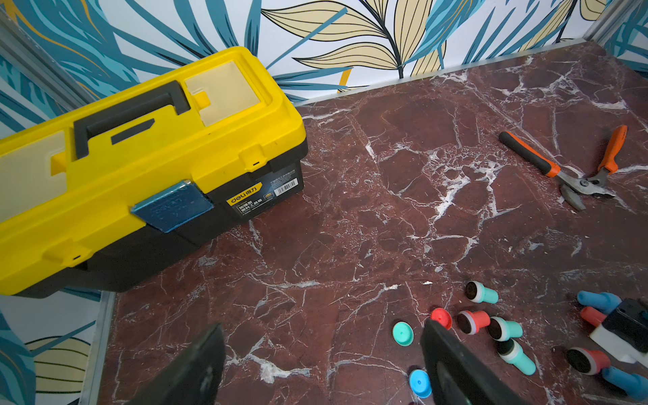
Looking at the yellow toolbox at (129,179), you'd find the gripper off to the right in this shot.
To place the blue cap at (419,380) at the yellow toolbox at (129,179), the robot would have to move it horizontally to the left in the image.
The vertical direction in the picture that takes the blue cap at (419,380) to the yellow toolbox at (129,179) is up.
